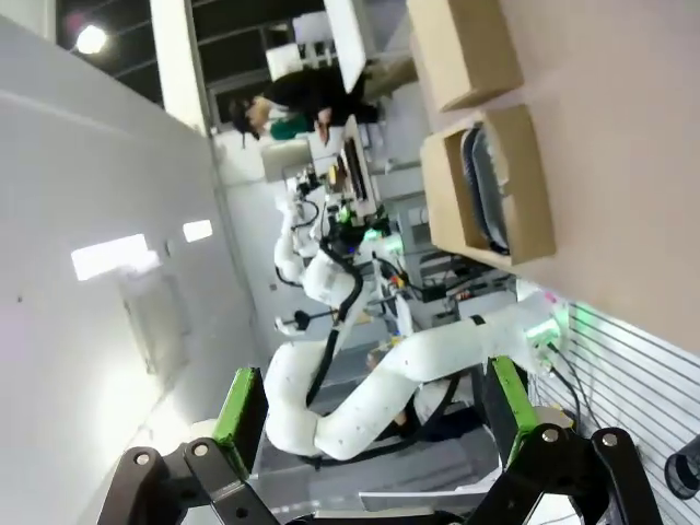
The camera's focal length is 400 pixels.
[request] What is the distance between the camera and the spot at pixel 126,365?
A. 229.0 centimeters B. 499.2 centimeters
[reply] A
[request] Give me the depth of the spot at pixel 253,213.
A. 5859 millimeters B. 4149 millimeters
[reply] A
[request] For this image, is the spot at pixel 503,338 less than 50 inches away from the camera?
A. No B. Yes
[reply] B
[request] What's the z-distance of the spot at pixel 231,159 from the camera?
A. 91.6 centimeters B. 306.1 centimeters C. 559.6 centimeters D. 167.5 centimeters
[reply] C
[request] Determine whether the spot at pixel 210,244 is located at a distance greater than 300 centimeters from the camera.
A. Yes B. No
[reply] A
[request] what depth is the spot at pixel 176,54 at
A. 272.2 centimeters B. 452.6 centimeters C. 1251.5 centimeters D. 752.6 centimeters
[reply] B
